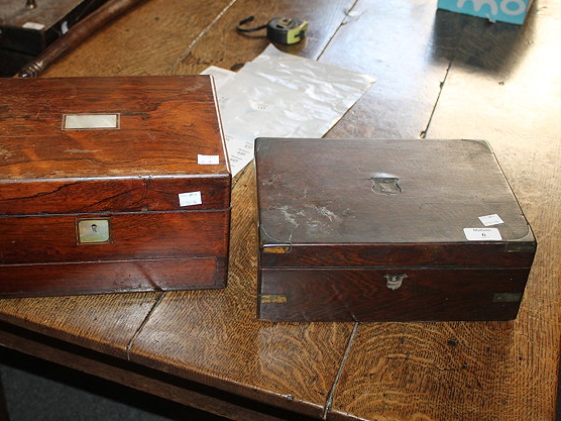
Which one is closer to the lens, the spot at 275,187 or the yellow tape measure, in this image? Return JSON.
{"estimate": "spot at 275,187"}

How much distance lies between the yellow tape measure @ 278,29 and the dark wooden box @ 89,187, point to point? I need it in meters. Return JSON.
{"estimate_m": 0.61}

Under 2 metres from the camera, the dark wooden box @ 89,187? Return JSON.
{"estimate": true}

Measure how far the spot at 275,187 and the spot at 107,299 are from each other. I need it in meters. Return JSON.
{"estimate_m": 0.22}

